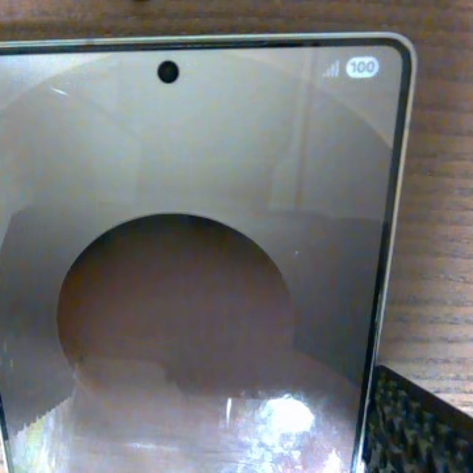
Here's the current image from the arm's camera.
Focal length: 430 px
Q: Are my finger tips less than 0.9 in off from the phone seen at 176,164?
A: No
